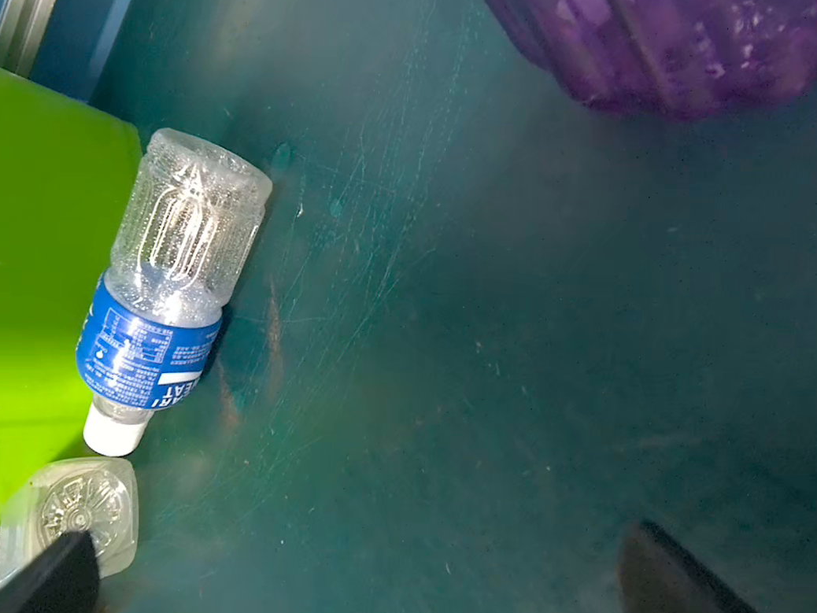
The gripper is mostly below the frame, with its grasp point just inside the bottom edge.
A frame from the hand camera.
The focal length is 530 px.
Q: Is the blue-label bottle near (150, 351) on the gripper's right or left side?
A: Left
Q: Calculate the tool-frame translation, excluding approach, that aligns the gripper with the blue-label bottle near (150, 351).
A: 8.8 cm to the left, 6.4 cm down
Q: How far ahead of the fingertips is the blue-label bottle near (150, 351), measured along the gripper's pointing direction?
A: 14.5 cm
